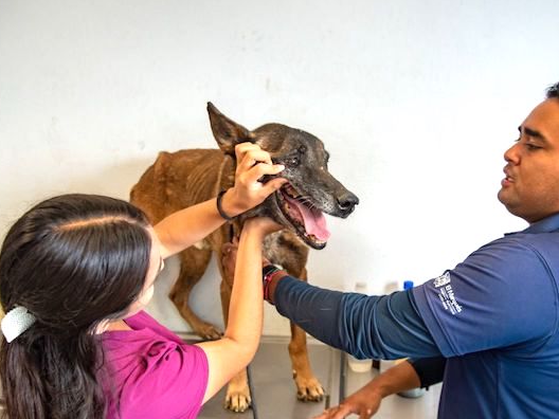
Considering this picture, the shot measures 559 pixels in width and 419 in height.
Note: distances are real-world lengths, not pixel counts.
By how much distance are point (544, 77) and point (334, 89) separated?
804 mm

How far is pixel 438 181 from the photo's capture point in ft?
6.73

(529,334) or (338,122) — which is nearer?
(529,334)

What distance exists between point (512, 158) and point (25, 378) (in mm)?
1198

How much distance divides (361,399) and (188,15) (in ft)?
5.18

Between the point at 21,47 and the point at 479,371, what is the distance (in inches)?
84.2

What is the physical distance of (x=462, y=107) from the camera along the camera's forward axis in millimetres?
1972

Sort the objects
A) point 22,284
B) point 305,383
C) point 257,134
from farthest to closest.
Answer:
point 305,383 > point 257,134 > point 22,284

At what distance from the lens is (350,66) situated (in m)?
1.99

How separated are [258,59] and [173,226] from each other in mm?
877

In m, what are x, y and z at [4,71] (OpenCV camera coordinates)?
(-1.16, -0.58, 2.23)

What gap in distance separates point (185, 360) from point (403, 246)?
1279mm

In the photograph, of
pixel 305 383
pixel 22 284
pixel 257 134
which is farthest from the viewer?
pixel 305 383

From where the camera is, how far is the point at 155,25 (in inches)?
82.2

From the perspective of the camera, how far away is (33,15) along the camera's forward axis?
85.2 inches

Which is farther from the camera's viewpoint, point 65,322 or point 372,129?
point 372,129

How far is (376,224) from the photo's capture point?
213 centimetres

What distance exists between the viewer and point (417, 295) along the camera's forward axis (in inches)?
43.0

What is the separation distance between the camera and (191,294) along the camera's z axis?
2338 millimetres

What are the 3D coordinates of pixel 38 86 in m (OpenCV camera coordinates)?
(-1.01, -0.52, 2.22)

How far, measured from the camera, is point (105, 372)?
106cm

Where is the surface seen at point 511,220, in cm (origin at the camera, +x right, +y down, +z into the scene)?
(96, 5, 204)

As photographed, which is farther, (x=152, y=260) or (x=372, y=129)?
(x=372, y=129)
